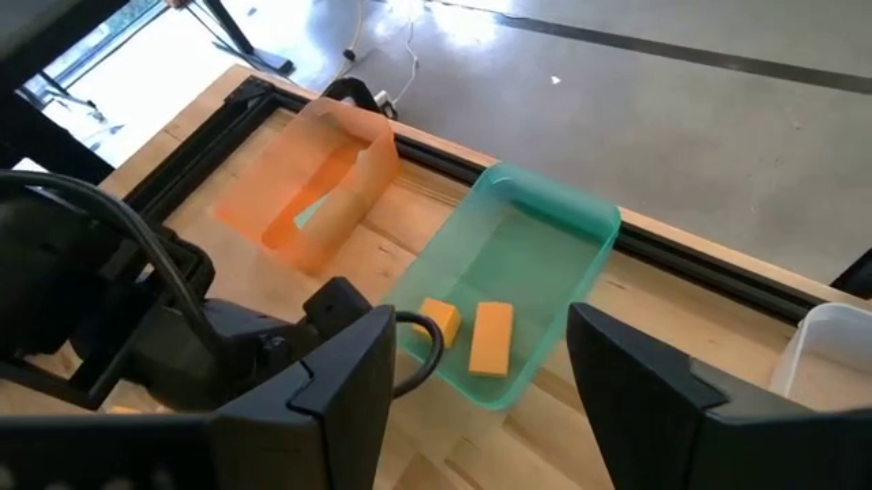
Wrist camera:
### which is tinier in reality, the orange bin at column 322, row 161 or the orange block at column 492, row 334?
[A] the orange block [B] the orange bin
A

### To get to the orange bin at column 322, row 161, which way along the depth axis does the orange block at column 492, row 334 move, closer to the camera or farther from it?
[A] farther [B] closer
A

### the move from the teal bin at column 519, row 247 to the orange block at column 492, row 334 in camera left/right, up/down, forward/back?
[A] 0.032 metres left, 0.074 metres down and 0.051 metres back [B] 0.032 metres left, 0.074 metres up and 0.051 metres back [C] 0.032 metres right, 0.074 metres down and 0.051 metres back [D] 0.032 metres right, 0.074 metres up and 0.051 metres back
A

